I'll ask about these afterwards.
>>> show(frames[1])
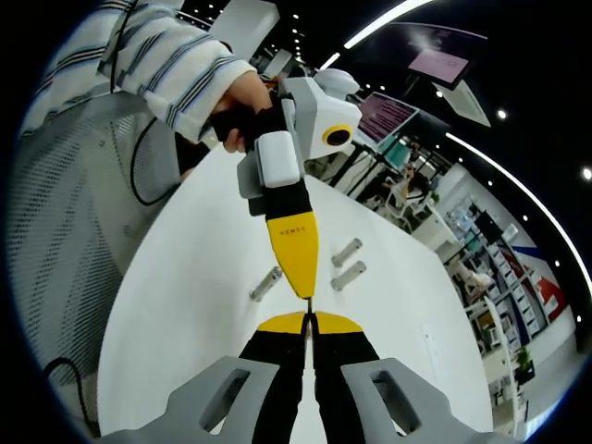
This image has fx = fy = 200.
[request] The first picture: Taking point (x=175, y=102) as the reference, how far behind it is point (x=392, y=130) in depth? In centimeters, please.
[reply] 47.5 centimeters
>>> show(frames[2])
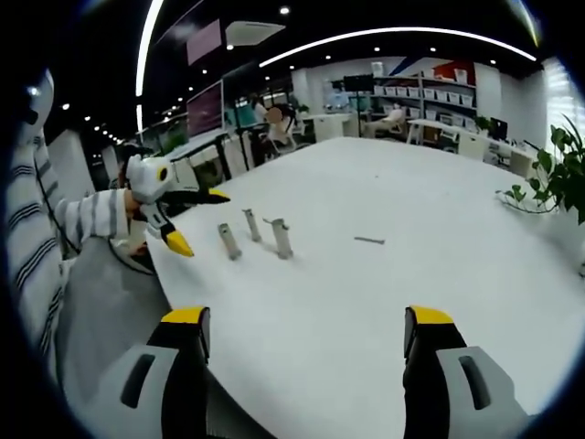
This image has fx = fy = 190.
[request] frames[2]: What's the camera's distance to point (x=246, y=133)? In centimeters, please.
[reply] 207.4 centimeters
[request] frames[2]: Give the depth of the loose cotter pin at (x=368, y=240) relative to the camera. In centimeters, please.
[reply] 31.7 centimeters
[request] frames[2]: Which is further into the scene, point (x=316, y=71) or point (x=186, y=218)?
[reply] Point (x=316, y=71)
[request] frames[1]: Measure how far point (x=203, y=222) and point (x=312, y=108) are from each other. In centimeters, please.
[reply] 21.7 centimeters
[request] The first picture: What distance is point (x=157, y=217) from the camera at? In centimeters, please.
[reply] 21.0 centimeters
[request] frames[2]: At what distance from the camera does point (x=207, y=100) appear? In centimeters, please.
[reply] 67.2 centimeters
